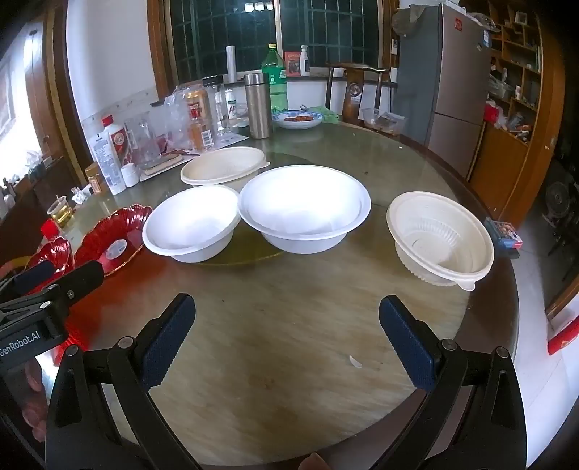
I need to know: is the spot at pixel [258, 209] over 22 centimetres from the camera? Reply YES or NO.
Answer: YES
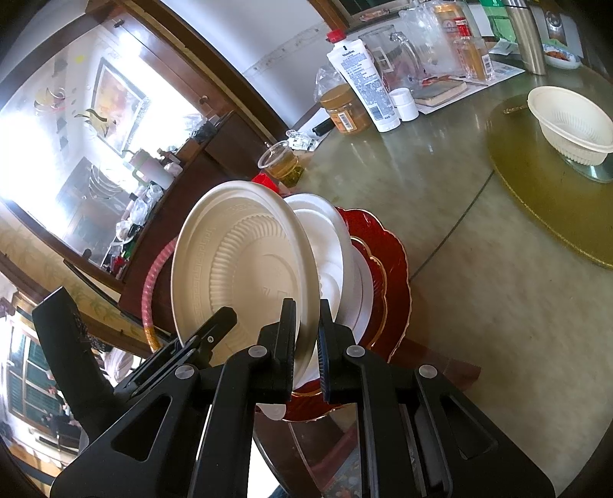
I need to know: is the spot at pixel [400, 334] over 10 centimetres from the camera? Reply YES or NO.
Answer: YES
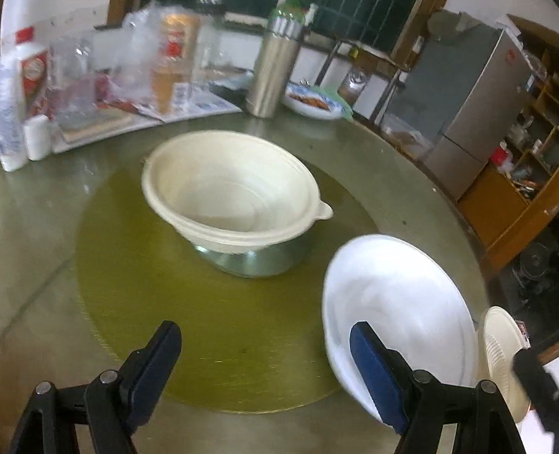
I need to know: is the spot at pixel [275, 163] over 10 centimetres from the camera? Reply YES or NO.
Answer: YES
